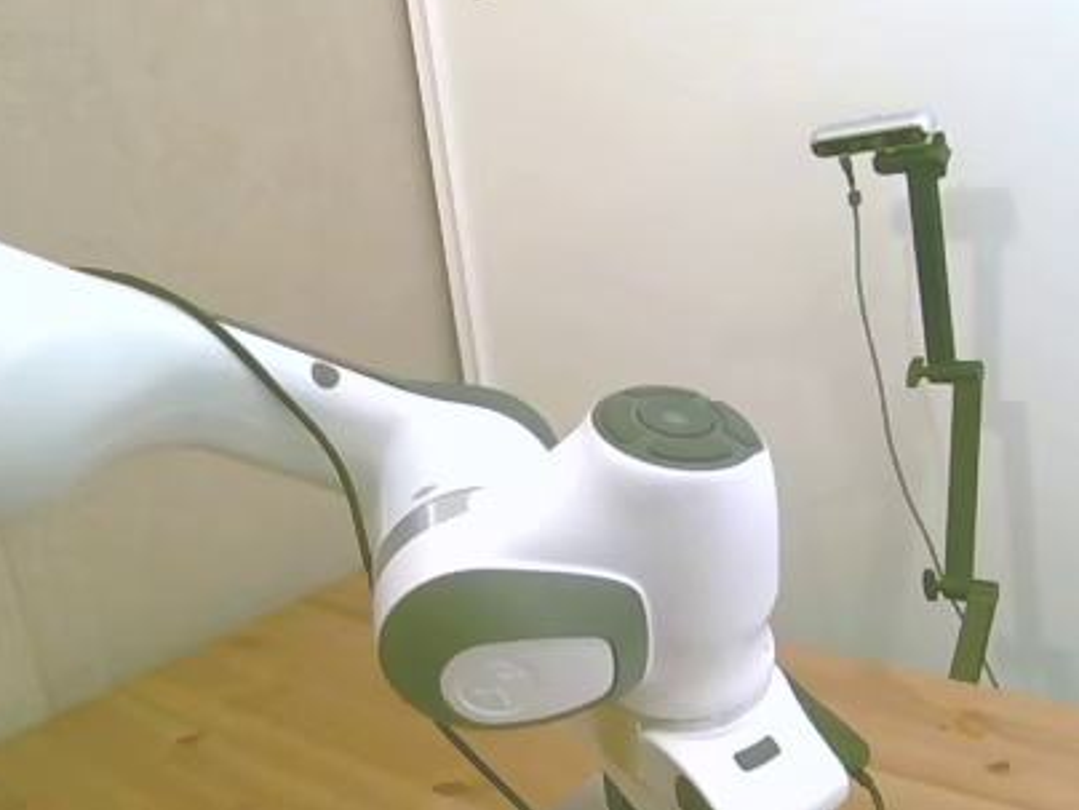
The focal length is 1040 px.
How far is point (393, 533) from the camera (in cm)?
45.1
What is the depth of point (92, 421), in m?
0.372
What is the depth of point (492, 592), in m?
0.404
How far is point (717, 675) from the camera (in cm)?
45.1
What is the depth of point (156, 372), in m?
0.409
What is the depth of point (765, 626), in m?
0.461
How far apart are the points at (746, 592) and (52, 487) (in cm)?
27.0
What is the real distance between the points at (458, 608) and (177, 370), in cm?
15.0
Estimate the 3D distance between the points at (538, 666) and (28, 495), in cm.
19.8
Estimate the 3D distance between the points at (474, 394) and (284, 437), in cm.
9.6
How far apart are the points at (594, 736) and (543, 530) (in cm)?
22.0
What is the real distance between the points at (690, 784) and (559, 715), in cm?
7.5
